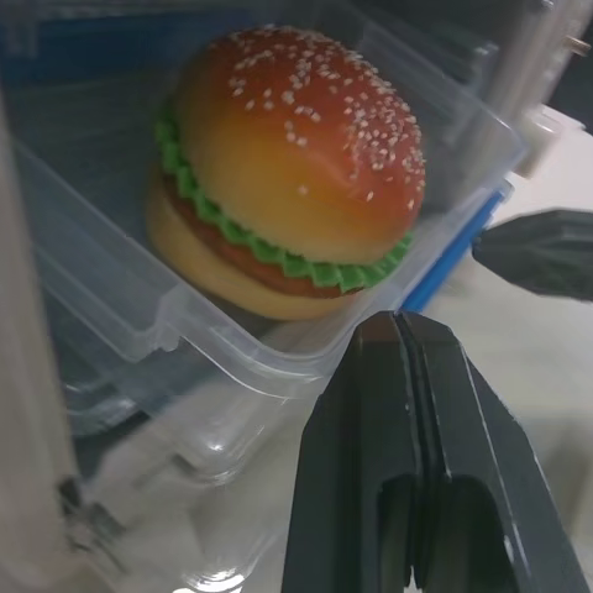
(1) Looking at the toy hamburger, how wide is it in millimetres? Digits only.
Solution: 92
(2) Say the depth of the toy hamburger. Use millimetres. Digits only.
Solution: 147
